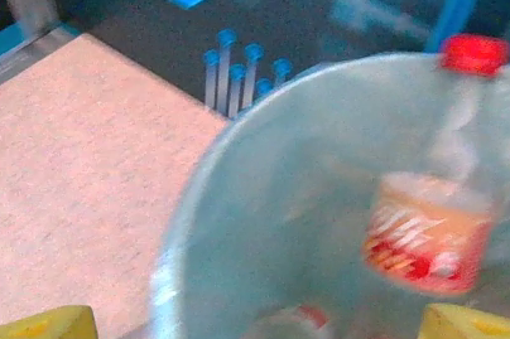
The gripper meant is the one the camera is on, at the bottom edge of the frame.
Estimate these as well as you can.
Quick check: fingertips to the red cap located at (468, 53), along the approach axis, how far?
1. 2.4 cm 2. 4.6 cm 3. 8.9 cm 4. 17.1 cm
4.

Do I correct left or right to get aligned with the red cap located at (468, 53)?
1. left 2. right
2.

